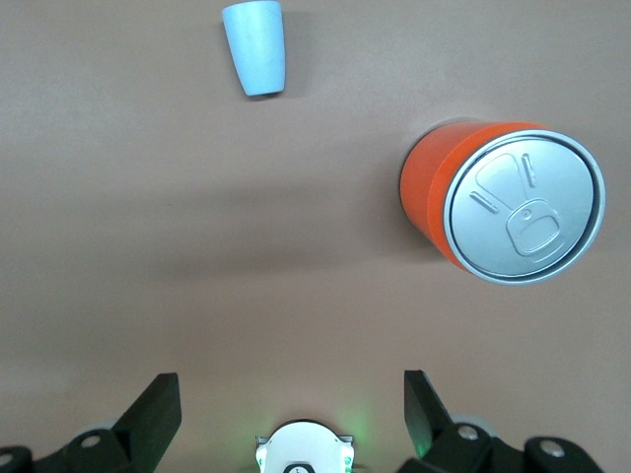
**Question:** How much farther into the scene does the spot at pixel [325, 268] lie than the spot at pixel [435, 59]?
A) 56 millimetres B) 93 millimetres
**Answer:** B) 93 millimetres

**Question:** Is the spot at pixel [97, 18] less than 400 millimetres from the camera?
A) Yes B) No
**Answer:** B) No

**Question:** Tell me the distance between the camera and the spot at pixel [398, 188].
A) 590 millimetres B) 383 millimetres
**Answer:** A) 590 millimetres

